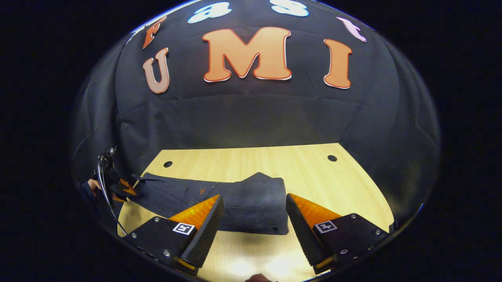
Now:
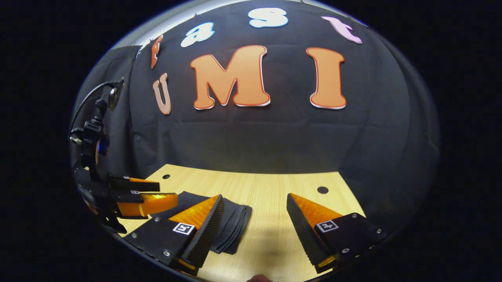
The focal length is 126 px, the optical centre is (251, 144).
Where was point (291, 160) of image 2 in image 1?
[302, 133]
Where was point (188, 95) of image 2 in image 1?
[197, 68]
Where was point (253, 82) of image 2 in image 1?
[276, 57]
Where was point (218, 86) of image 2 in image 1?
[237, 59]
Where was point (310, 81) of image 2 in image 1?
[325, 64]
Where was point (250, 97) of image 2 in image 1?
[272, 71]
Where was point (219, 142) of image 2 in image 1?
[232, 117]
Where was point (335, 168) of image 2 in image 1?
[336, 139]
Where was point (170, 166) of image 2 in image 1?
[168, 152]
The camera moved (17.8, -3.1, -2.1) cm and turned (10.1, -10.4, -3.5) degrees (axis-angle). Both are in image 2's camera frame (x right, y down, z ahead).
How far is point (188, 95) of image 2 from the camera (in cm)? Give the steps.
In image 1: (197, 68)
Lens distortion: too large to triangulate
Depth by eye ≈ 52.9 cm
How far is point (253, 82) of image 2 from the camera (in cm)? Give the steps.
In image 1: (276, 57)
Lens distortion: too large to triangulate
Depth by eye ≈ 43.1 cm
